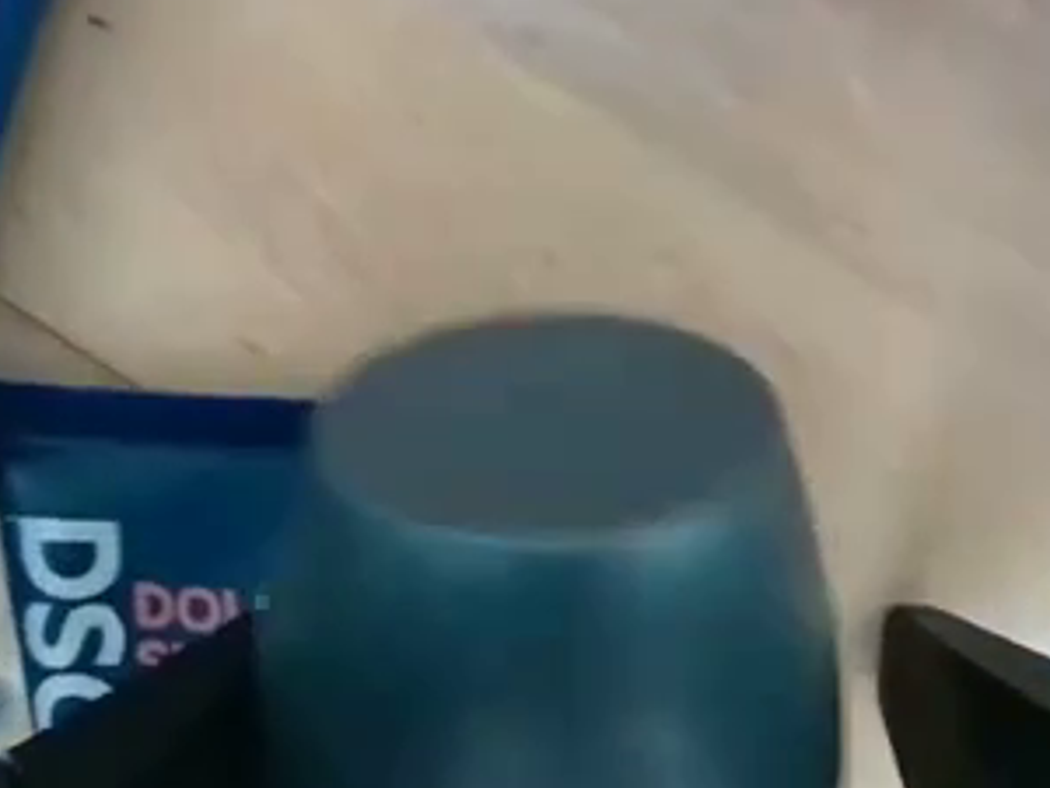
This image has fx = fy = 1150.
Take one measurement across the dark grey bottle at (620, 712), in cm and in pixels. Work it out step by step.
True size ≈ 4.5 cm
Edge pixels: (264, 712), (834, 712)
Size in pixels = 834 − 264 = 570 px
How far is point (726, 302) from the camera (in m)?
0.098
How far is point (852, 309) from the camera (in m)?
0.097
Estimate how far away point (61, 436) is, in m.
0.109
